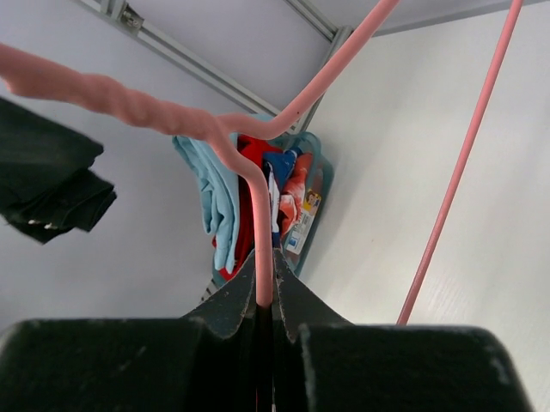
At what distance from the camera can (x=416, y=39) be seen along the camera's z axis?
66.5 centimetres

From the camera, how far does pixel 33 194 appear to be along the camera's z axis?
0.42m

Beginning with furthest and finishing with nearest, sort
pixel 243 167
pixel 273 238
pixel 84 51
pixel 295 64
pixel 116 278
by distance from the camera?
pixel 295 64, pixel 116 278, pixel 84 51, pixel 273 238, pixel 243 167

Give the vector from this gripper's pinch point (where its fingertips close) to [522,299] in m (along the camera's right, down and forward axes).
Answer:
(0.281, 0.082, 0.225)

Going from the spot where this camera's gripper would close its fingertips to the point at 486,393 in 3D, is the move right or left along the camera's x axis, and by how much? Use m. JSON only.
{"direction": "right", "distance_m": 0.023}

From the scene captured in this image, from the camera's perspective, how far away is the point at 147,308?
86.2cm

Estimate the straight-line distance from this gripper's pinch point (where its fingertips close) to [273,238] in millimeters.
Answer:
431

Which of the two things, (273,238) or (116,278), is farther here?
(116,278)

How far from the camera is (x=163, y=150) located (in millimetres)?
763

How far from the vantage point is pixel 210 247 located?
0.89 m

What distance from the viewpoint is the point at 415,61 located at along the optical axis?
644mm

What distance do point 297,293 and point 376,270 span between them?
1.560 feet

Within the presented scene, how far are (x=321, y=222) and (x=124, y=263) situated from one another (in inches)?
18.91

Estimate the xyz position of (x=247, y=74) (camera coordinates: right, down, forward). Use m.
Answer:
(-0.065, -0.326, 0.811)

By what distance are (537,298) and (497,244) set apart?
0.07 metres

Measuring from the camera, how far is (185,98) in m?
0.75

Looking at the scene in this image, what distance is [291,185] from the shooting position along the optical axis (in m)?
0.59

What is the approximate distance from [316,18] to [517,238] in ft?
2.31

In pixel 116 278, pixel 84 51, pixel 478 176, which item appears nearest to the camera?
pixel 478 176

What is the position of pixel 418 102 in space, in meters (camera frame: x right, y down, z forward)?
(0.257, -0.190, 0.597)

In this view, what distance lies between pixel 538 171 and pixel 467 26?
321mm

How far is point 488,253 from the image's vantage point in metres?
0.42

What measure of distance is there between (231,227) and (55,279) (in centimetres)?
47.9

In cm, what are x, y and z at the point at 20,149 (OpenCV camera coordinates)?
(-30.6, -7.1, 40.0)

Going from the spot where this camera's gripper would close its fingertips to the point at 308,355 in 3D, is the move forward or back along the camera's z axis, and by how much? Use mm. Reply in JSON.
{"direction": "back", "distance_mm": 117}
